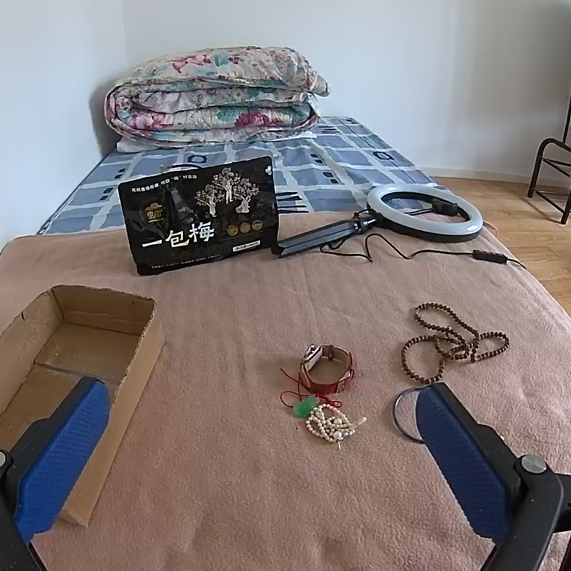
Find the true width of the black snack bag.
a. 8 centimeters
b. 15 centimeters
b
Which sits in front relative to the camera, the clothes rack at column 570, row 168 or the cardboard box at column 71, row 333?
a. the clothes rack
b. the cardboard box
b
Taking depth into account, what's the distance between the black snack bag at column 189, row 213 and the clothes rack at column 570, row 168?
a. 373 centimeters
b. 207 centimeters
c. 674 centimeters
b
How long is the black snack bag in actual size?
a. 189 centimeters
b. 94 centimeters
c. 23 centimeters
d. 47 centimeters
c
Report the depth value at the black snack bag.
a. 54 centimeters
b. 27 centimeters
c. 38 centimeters
a
